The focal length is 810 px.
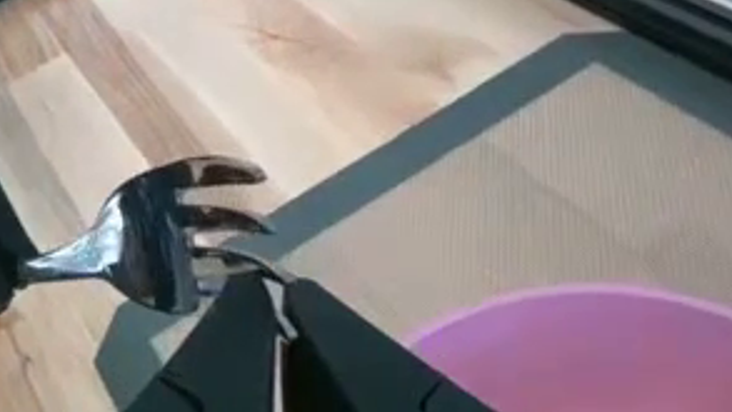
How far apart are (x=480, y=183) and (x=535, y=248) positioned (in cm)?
4.2

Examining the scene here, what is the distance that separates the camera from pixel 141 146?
0.424 m

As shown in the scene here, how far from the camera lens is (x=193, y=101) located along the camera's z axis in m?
0.441

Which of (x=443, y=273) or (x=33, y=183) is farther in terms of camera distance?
(x=33, y=183)

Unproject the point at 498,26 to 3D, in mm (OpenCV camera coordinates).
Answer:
(66, -94, 443)

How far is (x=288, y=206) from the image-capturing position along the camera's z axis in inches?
14.99

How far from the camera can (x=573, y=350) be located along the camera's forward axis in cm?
24.3

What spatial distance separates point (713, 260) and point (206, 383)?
296 mm

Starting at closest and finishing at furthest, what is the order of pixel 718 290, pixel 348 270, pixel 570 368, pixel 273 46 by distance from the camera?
pixel 570 368, pixel 718 290, pixel 348 270, pixel 273 46

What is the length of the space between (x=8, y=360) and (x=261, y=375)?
30.9 cm

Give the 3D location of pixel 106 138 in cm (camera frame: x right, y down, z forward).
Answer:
(-14.3, -3.7, 43.1)

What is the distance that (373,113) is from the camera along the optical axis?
1.356 feet

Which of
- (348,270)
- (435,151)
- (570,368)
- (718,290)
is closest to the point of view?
(570,368)

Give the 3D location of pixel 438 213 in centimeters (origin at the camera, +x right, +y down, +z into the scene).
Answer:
(2.9, 0.3, 36.5)

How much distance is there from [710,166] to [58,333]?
0.931ft

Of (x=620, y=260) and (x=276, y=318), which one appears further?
(x=620, y=260)

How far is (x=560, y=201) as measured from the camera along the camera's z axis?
0.362 m

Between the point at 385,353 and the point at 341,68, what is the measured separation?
36.7cm

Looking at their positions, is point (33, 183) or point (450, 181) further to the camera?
point (33, 183)

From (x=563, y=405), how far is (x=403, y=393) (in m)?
0.181

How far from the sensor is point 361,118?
41.2 cm

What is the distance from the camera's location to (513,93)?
408 millimetres

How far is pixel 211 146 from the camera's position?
0.415m
